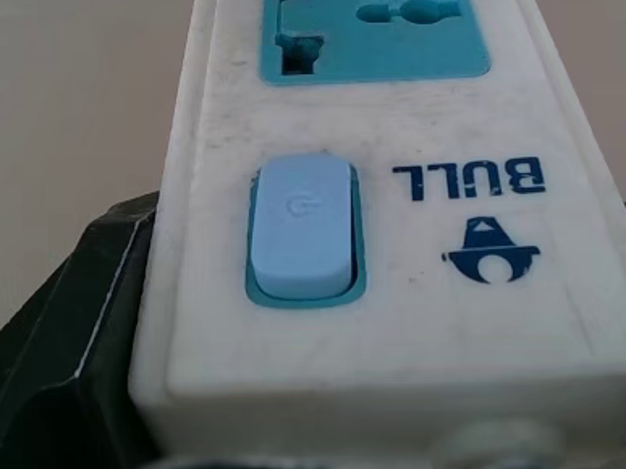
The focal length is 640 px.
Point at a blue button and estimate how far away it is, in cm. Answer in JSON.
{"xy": [303, 261], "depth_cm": 6.5}
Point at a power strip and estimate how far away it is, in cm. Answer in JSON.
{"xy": [382, 136], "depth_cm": 8.0}
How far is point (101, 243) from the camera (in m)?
0.07
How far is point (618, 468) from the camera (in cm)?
7.9
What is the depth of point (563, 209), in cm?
7.2
